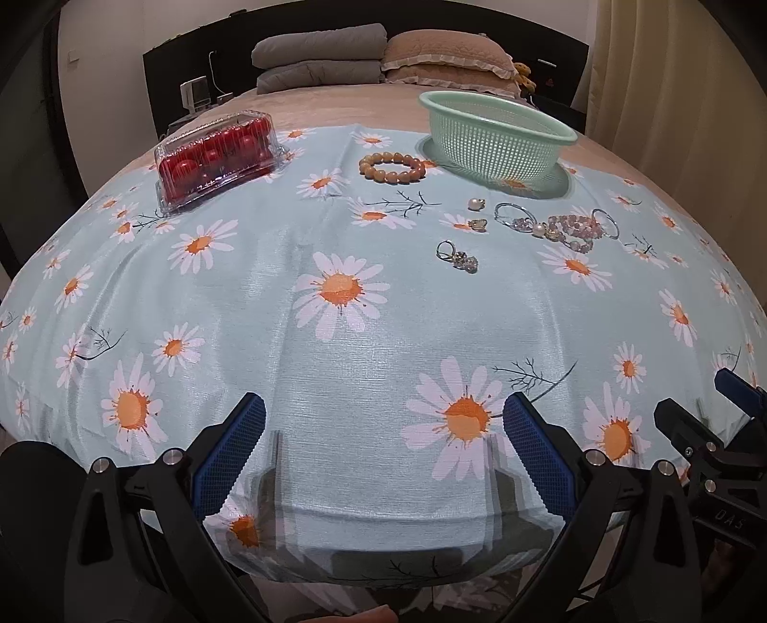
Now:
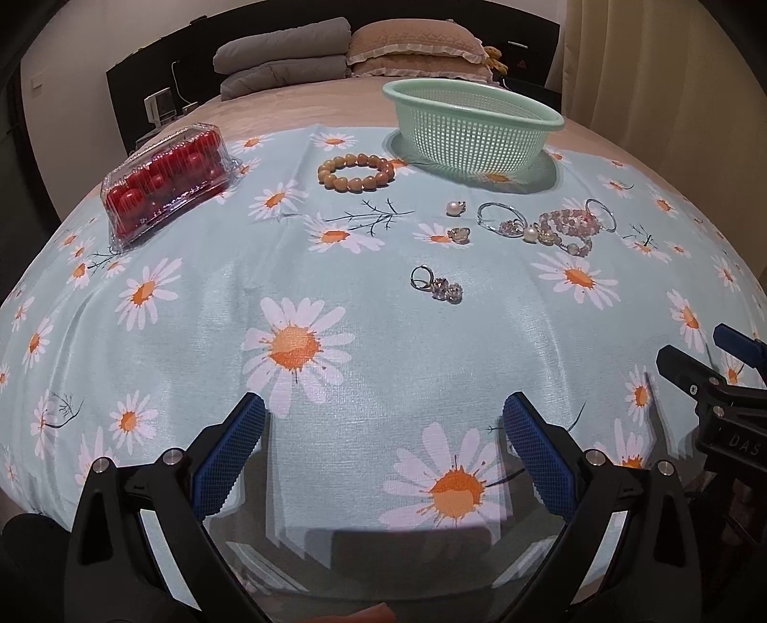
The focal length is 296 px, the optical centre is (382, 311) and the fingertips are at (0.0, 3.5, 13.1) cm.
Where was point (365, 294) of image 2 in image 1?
[399, 258]
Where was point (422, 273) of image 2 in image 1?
[446, 246]
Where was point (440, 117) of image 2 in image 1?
[468, 127]
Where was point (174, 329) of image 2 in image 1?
[227, 274]
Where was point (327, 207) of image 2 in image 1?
[367, 194]
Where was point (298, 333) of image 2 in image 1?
[345, 279]
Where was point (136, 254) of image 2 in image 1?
[185, 217]
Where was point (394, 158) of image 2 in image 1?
[425, 160]
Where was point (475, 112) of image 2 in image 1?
[500, 125]
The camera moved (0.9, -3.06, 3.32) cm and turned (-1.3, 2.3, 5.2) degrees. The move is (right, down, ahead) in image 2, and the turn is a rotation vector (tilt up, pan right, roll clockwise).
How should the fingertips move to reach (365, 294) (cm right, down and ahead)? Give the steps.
Same point in image 1: (399, 258)
Lens distortion: small
Corrected for the turn = (399, 258) rotated by (1.3, -2.3, -5.2) degrees = (382, 250)
Disparity in y = 250 - 294 = -44 px
Pixels from centre = 250 - 311 = -61 px
Depth = (focal length · move down - pixels from centre · move ahead) / disparity = (296 · (-3.06) - (-61) · 3.32) / (-44) = (-905.76 - (-202.52)) / (-44) = -703.24 / (-44) = 16.0 cm
Right of the camera = (x - centre x) · depth / focal length = (365 - 382) · 16.0 / 296 = -0.9 cm
Down from the camera = (y - centre y) · depth / focal length = (294 - 311) · 16.0 / 296 = -0.9 cm
Offset = (right, down, depth) - fingertips = (-0.9, -0.9, 16.0) - (0.0, 3.5, 13.1) = (-0.9, -4.4, 2.9) cm
If I closed now, would that point be between the fingertips? no
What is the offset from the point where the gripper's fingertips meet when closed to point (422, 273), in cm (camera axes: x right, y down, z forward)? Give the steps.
Same point in image 1: (446, 246)
Lens distortion: small
Corrected for the turn = (446, 246) rotated by (1.3, -2.3, -5.2) degrees = (428, 234)
Disparity in y = 234 - 273 = -39 px
Pixels from centre = 234 - 311 = -77 px
Depth = (focal length · move down - pixels from centre · move ahead) / disparity = (296 · (-3.06) - (-77) · 3.32) / (-39) = (-905.76 - (-255.64)) / (-39) = -650.12 / (-39) = 16.7 cm
Right of the camera = (x - centre x) · depth / focal length = (422 - 382) · 16.7 / 296 = 2.3 cm
Down from the camera = (y - centre y) · depth / focal length = (273 - 311) · 16.7 / 296 = -2.1 cm
Offset = (right, down, depth) - fingertips = (2.3, -2.1, 16.7) - (0.0, 3.5, 13.1) = (2.3, -5.6, 3.6) cm
If I closed now, would that point be between the fingertips? no
